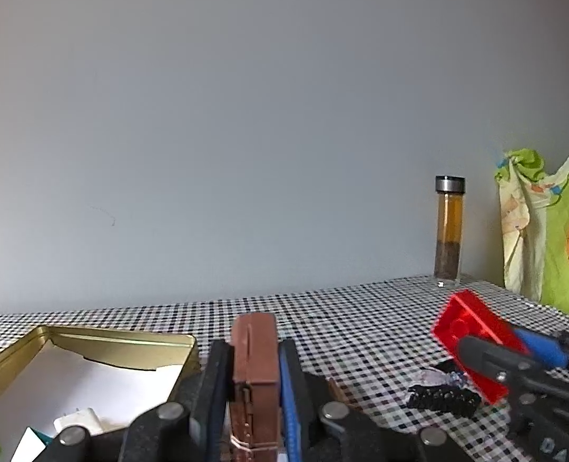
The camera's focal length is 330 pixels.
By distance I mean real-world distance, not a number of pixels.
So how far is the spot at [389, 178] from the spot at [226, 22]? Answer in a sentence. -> The actual distance between the spot at [389, 178] and the spot at [226, 22] is close to 41.0 cm.
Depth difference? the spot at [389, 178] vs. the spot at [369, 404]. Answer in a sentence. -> The depth offset of the spot at [389, 178] relative to the spot at [369, 404] is 34.3 cm.
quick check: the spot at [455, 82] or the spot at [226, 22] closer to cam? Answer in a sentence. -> Of the spot at [226, 22] and the spot at [455, 82], the one nearer the lens is the spot at [226, 22].
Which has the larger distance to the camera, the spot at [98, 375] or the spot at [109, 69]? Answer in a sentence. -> Of the spot at [98, 375] and the spot at [109, 69], the camera is farther from the spot at [109, 69].
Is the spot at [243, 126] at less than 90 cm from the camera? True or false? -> true
